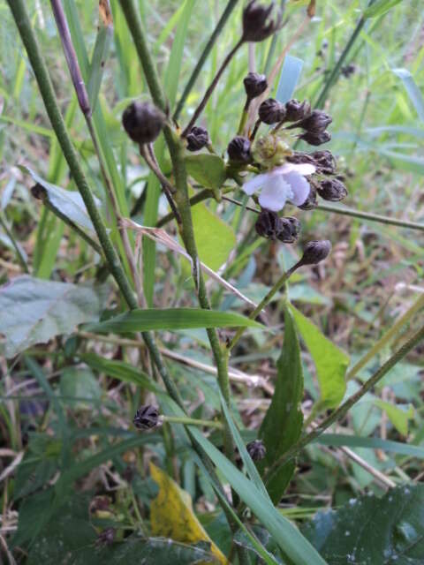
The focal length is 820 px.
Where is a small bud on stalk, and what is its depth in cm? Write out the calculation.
Location: (314, 122)
Opposite edges: (287, 128), (332, 118)
Span in pixels = sqrt((332 - 287)**2 + (128 - 118)**2) = 46 px
Actual span ~ 1.1 cm
Depth = focal length * actual span / span in pixels = 820 * 1.1 / 46 = 19.6 cm
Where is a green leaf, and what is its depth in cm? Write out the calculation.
Location: (283, 410)
Opposite edges: (275, 502), (289, 310)
Span in pixels = sqrt((289 - 275)**2 + (502 - 310)**2) = 193 px
Actual span ~ 5.5 cm
Depth = focal length * actual span / span in pixels = 820 * 5.5 / 193 = 23.4 cm
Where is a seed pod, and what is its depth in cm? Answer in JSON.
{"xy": [143, 122], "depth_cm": 16.5}
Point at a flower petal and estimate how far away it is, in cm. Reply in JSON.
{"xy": [275, 193], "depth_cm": 18.8}
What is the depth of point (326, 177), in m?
0.204
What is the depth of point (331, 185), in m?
0.199
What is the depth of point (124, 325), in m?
0.221
